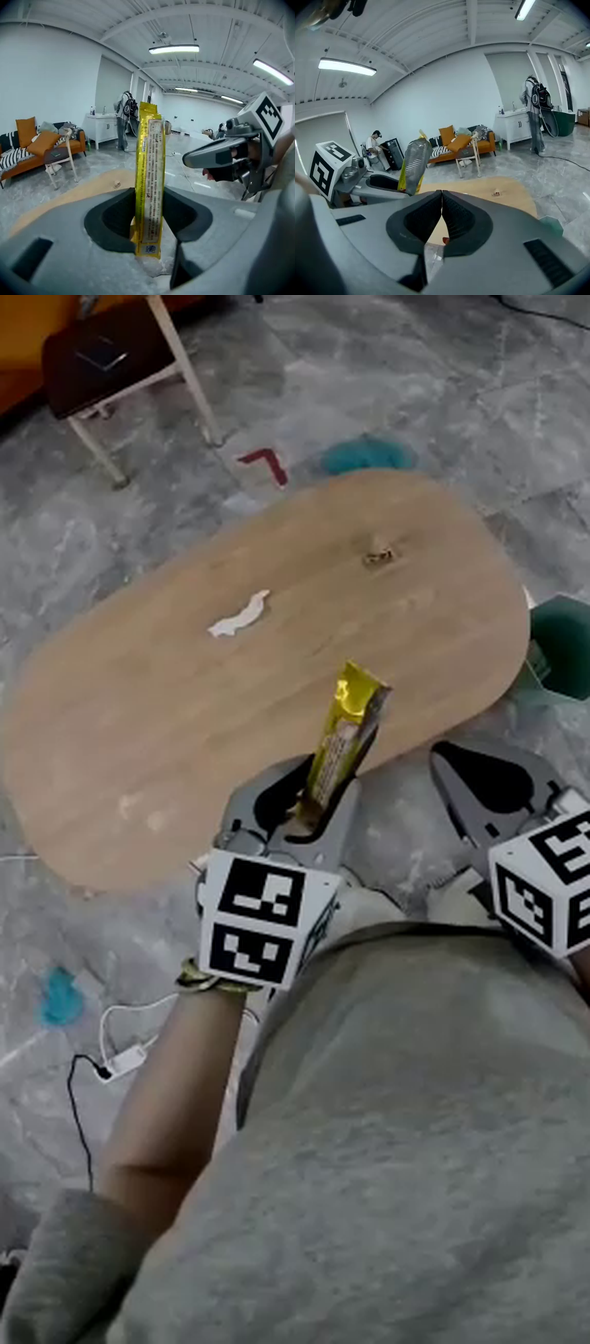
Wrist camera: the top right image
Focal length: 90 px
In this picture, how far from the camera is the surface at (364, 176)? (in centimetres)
I'd estimate 13.3cm.
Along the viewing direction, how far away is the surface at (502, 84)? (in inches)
It's about 66.3in away.
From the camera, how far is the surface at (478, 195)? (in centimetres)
52.2cm or so.
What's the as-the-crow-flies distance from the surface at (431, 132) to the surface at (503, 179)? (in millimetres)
Best guess: 2210mm.
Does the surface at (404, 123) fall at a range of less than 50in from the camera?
no
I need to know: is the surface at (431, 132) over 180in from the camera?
no
